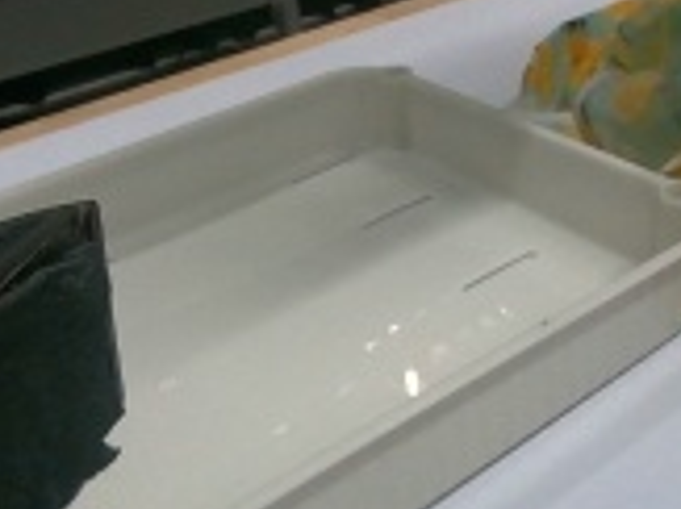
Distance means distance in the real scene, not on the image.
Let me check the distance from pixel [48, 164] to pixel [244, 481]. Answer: 26.2 centimeters
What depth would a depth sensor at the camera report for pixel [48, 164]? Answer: 47.4 centimeters
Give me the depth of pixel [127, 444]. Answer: 28.7 centimeters
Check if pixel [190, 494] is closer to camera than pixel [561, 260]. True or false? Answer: true
